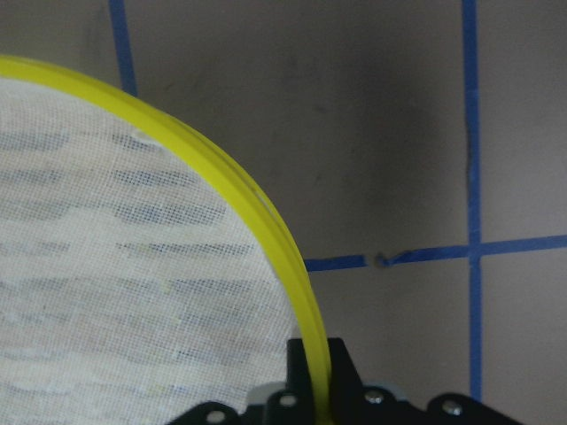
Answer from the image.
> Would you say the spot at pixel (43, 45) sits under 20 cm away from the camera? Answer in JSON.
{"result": false}
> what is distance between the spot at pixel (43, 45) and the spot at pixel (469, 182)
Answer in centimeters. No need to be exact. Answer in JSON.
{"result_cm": 32}
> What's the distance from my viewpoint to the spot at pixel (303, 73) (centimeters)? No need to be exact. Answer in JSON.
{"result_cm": 29}
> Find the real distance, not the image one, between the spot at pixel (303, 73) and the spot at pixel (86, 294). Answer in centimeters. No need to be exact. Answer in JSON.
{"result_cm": 20}
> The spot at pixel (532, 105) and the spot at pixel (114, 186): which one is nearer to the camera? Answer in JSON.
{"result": "spot at pixel (114, 186)"}
